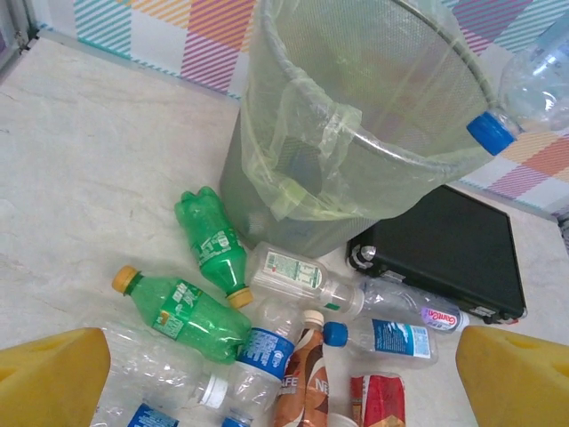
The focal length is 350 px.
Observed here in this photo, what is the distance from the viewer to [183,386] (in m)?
0.35

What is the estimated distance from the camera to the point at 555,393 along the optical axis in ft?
0.20

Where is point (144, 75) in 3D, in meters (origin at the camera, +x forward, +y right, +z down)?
(0.585, -0.228, -0.235)

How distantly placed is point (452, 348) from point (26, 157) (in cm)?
66.9

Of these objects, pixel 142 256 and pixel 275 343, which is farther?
pixel 142 256

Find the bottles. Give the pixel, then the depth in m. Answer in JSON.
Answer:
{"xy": [191, 316], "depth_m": 0.372}

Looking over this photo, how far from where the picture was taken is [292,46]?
16.44 inches

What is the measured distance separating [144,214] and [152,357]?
0.639 feet

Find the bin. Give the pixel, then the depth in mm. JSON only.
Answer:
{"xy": [293, 133], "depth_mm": 282}

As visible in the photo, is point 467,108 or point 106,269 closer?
point 467,108

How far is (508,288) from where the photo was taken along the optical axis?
556mm

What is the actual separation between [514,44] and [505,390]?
0.61 metres

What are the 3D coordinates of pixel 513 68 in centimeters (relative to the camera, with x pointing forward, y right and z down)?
(24.8, 16.8, -10.5)

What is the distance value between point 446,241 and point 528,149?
31.6 cm

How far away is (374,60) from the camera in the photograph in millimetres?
464

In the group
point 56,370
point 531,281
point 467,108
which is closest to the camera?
point 56,370

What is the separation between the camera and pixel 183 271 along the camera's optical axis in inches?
17.80

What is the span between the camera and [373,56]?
0.46 m

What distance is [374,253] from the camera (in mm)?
494
